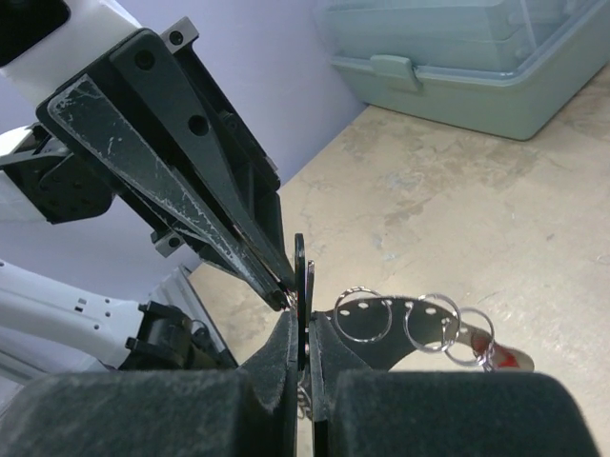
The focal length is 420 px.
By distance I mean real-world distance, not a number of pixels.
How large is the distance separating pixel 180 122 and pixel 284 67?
643 millimetres

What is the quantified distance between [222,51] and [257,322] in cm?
45.2

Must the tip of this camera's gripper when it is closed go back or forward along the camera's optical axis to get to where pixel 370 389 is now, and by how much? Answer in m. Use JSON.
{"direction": "back", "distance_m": 0.115}

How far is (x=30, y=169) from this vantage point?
28.0 cm

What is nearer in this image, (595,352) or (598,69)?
(595,352)

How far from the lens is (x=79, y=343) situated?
446 millimetres

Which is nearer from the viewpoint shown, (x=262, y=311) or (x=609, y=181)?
(x=609, y=181)

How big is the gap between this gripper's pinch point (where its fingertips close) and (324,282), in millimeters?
442

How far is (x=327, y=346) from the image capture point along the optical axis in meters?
0.104

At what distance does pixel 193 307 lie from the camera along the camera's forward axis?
70.3 cm

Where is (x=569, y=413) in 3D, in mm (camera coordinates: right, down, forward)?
(21, 14, 31)

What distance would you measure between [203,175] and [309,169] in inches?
25.22

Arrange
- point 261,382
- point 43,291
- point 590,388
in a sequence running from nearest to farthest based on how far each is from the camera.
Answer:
point 261,382 < point 590,388 < point 43,291

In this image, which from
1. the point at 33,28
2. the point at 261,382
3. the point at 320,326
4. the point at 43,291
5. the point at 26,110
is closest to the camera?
the point at 261,382

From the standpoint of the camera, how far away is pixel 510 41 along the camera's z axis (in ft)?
1.525

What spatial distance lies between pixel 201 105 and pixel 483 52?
0.427m

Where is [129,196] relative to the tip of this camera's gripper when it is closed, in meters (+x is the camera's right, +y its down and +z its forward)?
(-0.086, -0.044, 0.055)

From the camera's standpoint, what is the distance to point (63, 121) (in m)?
0.165

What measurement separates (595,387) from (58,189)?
1.473 feet

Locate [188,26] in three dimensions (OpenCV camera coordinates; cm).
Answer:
(-5.2, -9.0, 18.5)

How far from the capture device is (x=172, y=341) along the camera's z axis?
0.479 metres

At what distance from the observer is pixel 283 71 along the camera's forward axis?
76.6 cm

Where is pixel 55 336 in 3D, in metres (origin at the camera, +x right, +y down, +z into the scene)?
(-0.266, 0.115, 0.440)

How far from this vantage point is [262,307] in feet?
2.037

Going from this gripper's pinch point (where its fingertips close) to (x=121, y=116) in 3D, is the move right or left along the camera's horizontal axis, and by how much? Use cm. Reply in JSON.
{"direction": "left", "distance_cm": 7.5}

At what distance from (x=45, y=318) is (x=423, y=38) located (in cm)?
56.9

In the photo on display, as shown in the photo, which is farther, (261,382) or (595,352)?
(595,352)
